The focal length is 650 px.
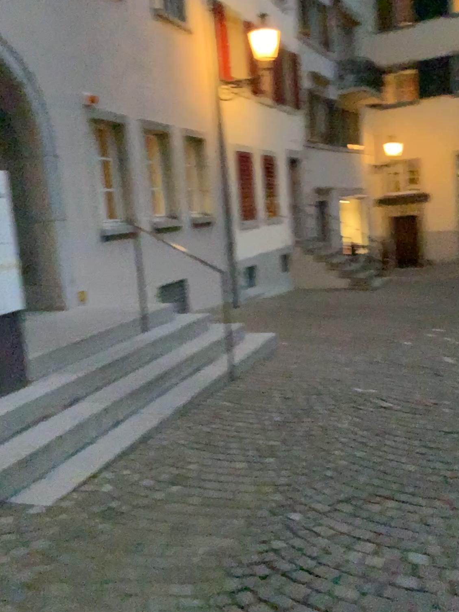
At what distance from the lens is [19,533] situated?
3.06 metres

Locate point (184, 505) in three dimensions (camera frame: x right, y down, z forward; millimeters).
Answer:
(-233, 1025, 3360)

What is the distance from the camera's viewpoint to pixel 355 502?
11.0 feet

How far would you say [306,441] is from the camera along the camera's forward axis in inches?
169

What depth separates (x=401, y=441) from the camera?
4.24 metres

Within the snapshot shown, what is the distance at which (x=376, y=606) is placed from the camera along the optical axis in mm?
2449

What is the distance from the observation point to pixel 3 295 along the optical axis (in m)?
4.21

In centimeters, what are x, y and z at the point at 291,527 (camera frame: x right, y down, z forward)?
(29, 104, 310)

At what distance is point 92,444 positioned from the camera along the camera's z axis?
4.16m

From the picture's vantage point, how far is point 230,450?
4159 mm

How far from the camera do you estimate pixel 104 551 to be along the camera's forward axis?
289cm

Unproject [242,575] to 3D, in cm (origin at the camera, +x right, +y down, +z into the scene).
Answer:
(5, 110, 268)
